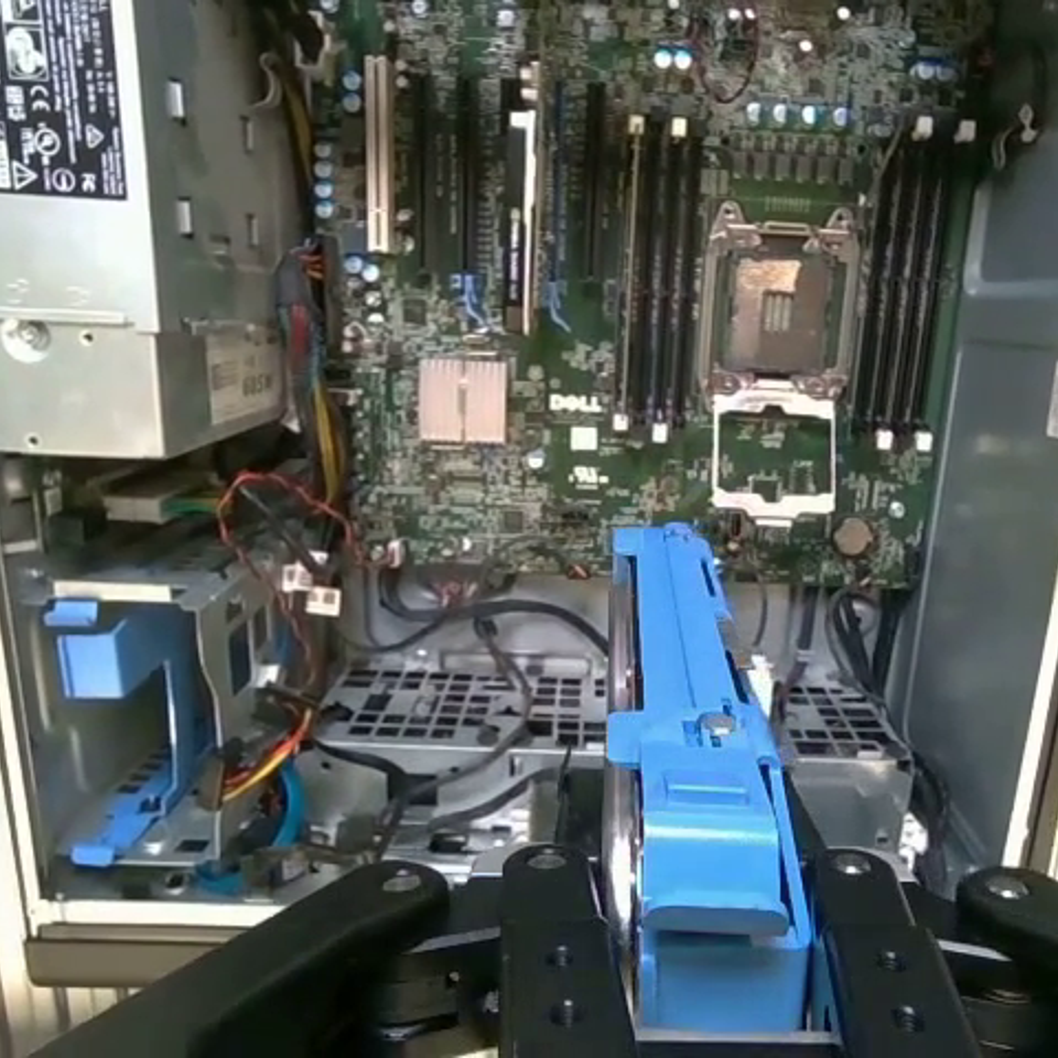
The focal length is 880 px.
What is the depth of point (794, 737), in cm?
45.5
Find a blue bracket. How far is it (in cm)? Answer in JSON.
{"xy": [724, 920], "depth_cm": 10.2}
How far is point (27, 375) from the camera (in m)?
0.305
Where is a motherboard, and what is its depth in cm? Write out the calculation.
Location: (644, 241)
Opposite edges: (331, 277), (955, 293)
Size in the image = sqrt((955 - 331)^2 + (293 - 277)^2) = 624 px
Physical size: about 32.1 cm
Distance from the camera = focal length * physical size / size in the image = 880 * 32.1 / 624 = 45.3 cm
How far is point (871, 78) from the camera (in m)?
0.421
